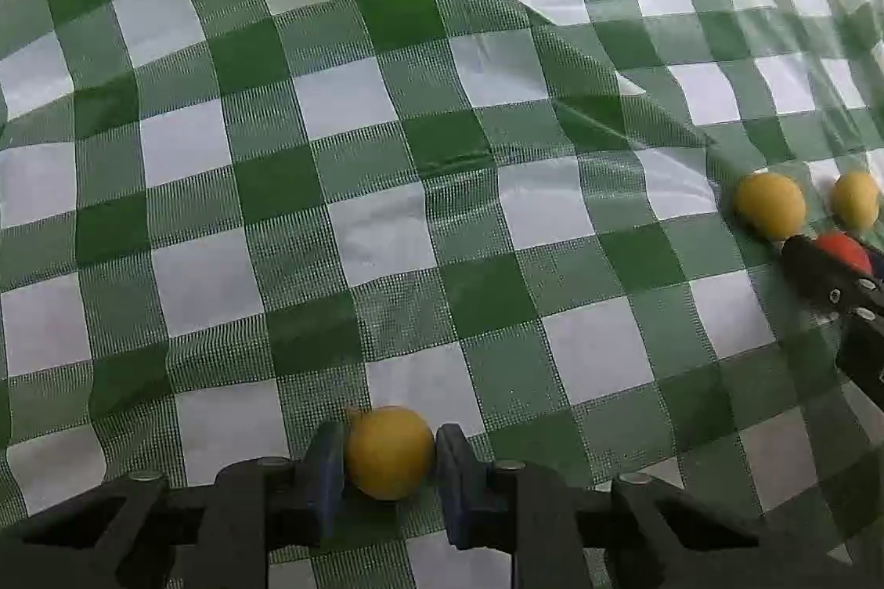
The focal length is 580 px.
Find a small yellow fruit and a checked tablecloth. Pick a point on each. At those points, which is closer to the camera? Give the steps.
Small yellow fruit: pixel (388, 450), depth ~ 13.9 cm
Checked tablecloth: pixel (329, 109), depth ~ 20.3 cm
Comparison: 13.9 < 20.3
Answer: small yellow fruit
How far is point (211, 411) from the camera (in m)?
0.169
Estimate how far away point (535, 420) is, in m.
0.172
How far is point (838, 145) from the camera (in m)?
0.227
